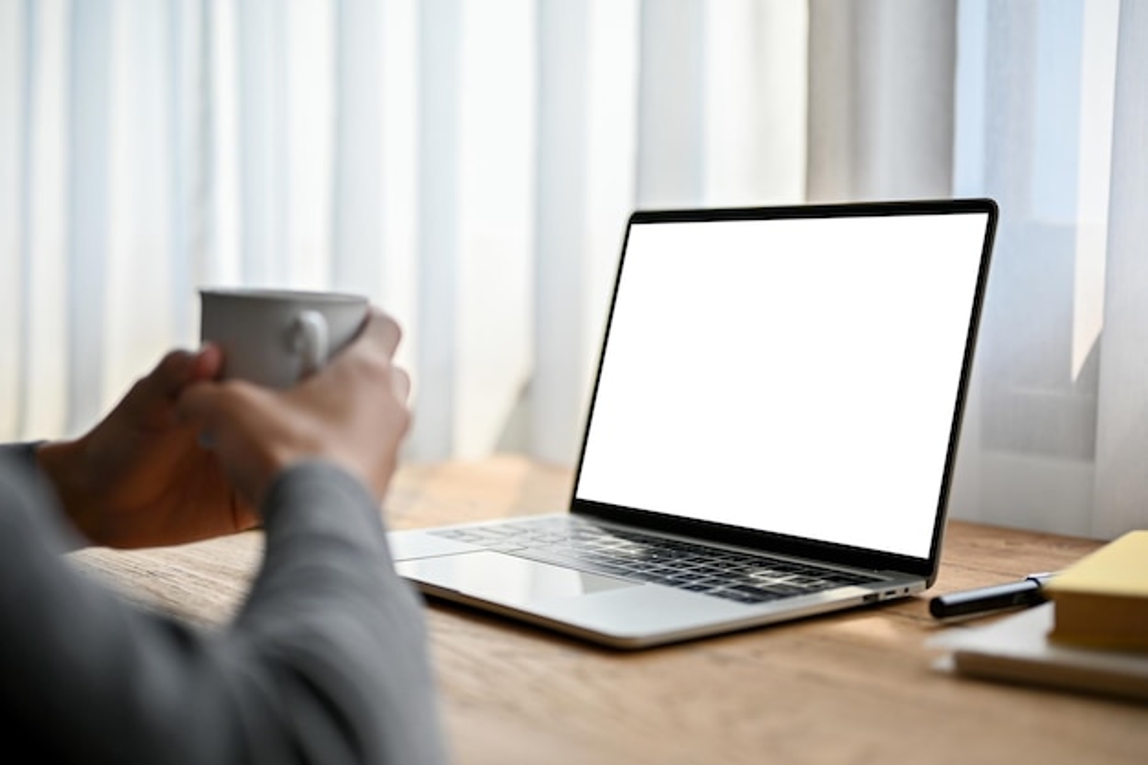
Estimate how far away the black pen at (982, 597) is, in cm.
83.1
